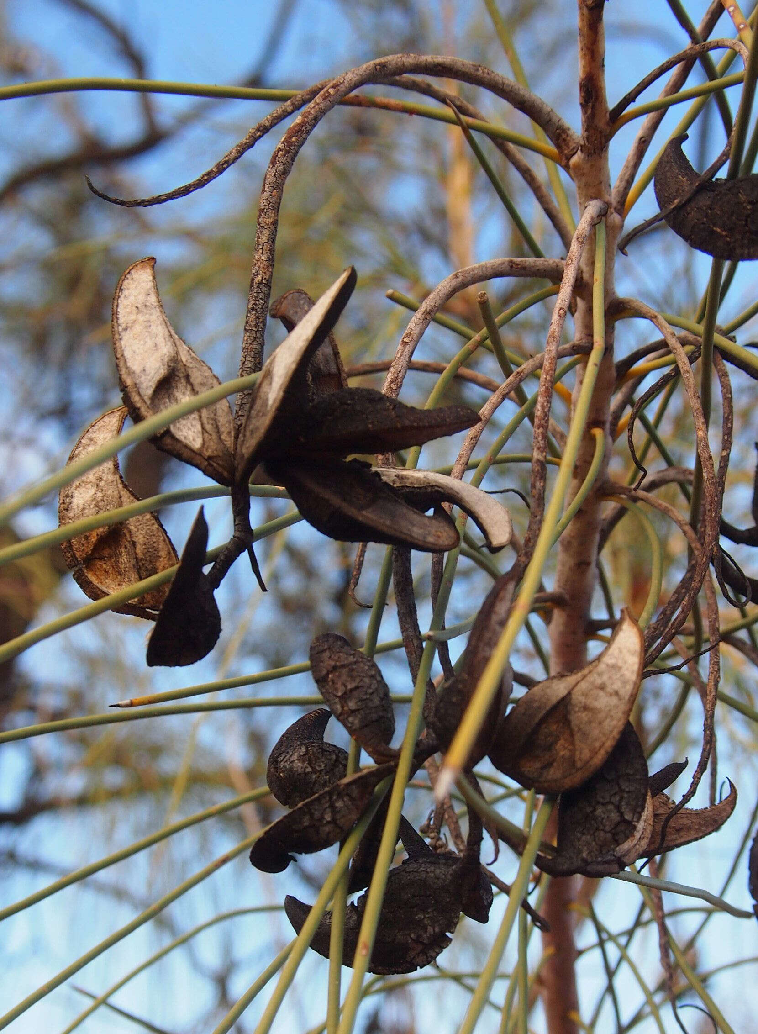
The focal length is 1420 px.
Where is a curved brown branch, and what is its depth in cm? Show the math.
Location: (549, 371)
Edges: (524, 554), (589, 204)
Apparent span = √((589 - 524)² + (554 - 204)²) = 356 px
Physical span ≈ 4.8 cm
Distance = focal length · physical span / apparent span = 1420 · 4.8 / 356 = 19.1 cm
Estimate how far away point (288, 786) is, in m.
0.19
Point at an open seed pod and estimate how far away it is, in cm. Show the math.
Location: (168, 377)
Edges: (120, 279), (221, 484)
Apparent span = √((221 - 120)² + (484 - 279)²) = 229 px
Physical span ≈ 3.1 cm
Distance = focal length · physical span / apparent span = 1420 · 3.1 / 229 = 19.2 cm
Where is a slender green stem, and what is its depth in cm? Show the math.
Location: (541, 548)
Edges: (442, 792), (603, 221)
Apparent span = √((603 - 442)² + (792 - 221)²) = 593 px
Physical span ≈ 6.3 cm
Distance = focal length · physical span / apparent span = 1420 · 6.3 / 593 = 15.1 cm
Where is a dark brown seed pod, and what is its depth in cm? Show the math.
Location: (286, 373)
Edges: (237, 481), (350, 266)
Apparent span = √((350 - 237)² + (481 - 266)²) = 243 px
Physical span ≈ 3.0 cm
Distance = focal length · physical span / apparent span = 1420 · 3.0 / 243 = 17.5 cm
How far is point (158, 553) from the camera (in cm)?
21.2
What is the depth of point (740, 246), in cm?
21.9
